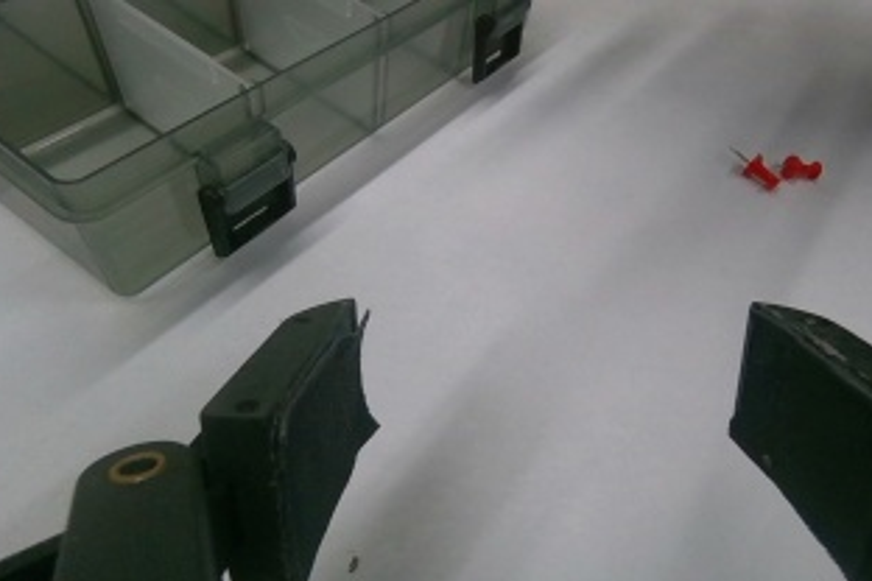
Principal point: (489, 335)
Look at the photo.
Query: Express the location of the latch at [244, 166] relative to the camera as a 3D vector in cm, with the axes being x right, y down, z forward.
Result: (-6.0, -4.2, 14.8)
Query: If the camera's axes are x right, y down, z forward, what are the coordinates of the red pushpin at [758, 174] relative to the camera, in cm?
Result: (10.1, -6.1, 22.7)
